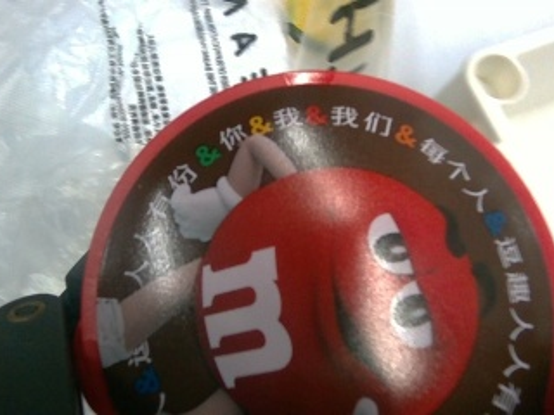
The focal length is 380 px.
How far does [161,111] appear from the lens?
187mm

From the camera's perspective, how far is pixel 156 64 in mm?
191

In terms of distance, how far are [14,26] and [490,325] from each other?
0.19 m

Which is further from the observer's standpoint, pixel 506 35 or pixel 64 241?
pixel 506 35

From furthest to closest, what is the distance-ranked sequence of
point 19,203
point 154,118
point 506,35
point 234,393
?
point 506,35 > point 154,118 > point 19,203 > point 234,393

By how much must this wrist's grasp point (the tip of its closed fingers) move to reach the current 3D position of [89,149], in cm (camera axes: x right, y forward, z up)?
(-7.8, 3.4, 3.0)

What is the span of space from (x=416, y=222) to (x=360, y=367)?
0.059 feet

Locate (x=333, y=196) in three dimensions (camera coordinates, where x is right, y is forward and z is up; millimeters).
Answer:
(7, 46, 1)

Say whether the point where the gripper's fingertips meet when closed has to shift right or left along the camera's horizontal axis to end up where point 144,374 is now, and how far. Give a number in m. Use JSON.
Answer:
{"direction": "left", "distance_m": 0.018}

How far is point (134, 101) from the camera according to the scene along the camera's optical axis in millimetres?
186

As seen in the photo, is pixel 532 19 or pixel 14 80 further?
pixel 532 19

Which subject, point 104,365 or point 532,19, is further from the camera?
point 532,19

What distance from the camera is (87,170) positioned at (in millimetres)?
145

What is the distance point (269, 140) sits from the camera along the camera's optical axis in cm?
4.7

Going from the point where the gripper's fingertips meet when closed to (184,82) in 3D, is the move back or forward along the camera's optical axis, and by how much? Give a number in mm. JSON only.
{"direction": "forward", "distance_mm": 78}

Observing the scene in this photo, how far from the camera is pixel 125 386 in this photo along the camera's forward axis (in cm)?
4.3

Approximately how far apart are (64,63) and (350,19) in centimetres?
13.8

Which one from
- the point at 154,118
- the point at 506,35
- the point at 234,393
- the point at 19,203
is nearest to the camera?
the point at 234,393

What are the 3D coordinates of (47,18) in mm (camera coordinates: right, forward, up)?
(-114, 180, 95)

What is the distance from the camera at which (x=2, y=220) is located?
0.14 meters

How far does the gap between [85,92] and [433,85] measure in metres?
0.18

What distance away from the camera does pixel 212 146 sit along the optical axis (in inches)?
1.85

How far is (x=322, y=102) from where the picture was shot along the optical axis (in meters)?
0.05

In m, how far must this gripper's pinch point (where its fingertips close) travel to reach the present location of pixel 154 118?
0.11

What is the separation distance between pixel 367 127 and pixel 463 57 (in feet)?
0.67

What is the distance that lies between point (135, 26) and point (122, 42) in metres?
0.01

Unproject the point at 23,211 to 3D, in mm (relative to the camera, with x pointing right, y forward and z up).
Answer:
(-95, 135, -2)
